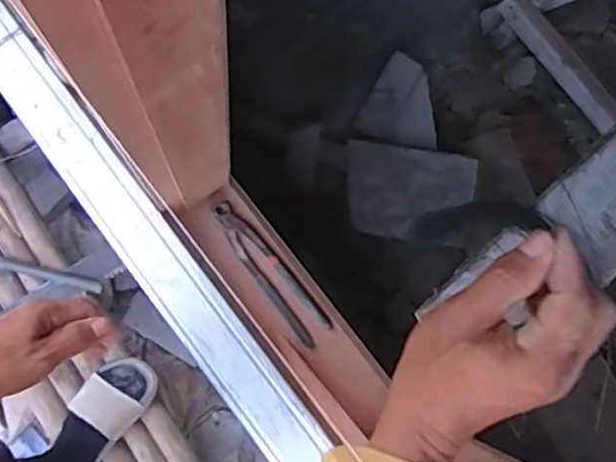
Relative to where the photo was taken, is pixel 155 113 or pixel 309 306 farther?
pixel 309 306

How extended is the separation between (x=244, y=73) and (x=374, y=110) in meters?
0.30

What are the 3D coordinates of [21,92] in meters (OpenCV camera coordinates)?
(-0.372, -0.180, 0.834)

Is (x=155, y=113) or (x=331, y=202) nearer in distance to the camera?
(x=155, y=113)

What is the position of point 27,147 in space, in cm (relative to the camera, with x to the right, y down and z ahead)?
(-54.9, -16.3, 126.7)

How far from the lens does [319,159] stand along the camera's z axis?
1450 mm

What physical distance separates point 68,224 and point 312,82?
633 millimetres

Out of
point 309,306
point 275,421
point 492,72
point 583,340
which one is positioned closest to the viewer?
point 583,340

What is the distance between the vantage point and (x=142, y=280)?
0.82m

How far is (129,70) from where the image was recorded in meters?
0.38

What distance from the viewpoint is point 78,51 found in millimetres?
336

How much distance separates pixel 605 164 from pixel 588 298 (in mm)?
532

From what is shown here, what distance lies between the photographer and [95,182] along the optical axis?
803 millimetres

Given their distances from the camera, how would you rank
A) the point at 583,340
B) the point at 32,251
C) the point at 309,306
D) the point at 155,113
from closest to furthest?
the point at 583,340
the point at 155,113
the point at 309,306
the point at 32,251

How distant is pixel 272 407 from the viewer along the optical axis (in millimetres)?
798

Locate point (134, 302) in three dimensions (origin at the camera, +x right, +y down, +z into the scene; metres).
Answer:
(-0.391, 0.159, 1.505)

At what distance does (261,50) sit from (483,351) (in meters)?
1.25

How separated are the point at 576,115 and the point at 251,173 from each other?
74.5 cm

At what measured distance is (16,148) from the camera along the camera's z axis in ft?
4.17

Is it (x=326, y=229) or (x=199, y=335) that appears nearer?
(x=199, y=335)

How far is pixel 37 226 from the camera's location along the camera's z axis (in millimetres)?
1241

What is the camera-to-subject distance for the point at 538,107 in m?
1.56

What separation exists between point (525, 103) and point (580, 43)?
0.673 feet
